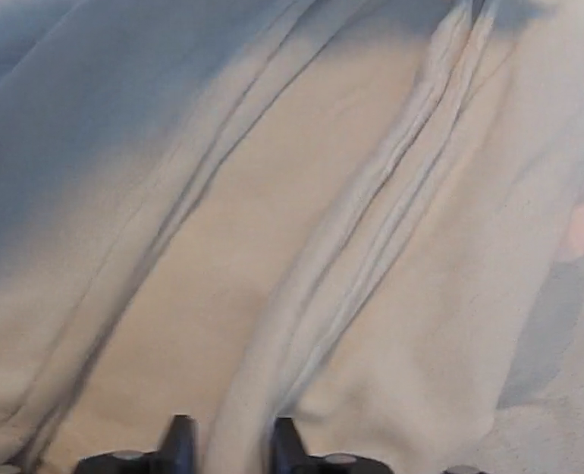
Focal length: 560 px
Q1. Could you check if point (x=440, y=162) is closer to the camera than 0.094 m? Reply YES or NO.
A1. NO.

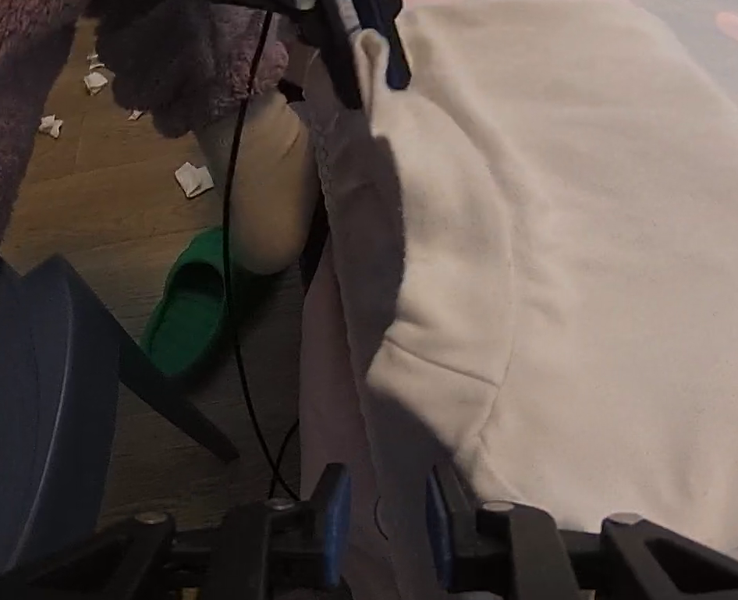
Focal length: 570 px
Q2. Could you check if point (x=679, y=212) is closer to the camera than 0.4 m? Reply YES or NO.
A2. YES.

